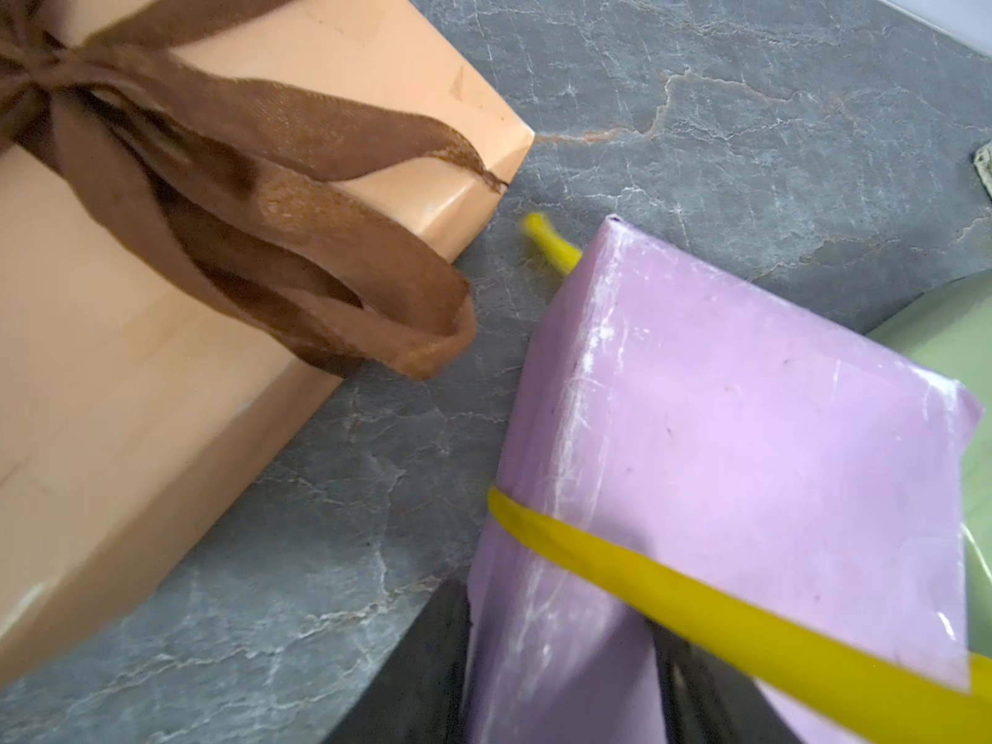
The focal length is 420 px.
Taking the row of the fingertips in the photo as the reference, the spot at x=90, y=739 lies below it.
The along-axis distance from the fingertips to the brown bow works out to 36 millimetres.
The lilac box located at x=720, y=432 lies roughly 54 millimetres from the fingertips.
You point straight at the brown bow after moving 75 millimetres left and 84 millimetres up.
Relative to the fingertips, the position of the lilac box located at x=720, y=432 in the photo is higher.
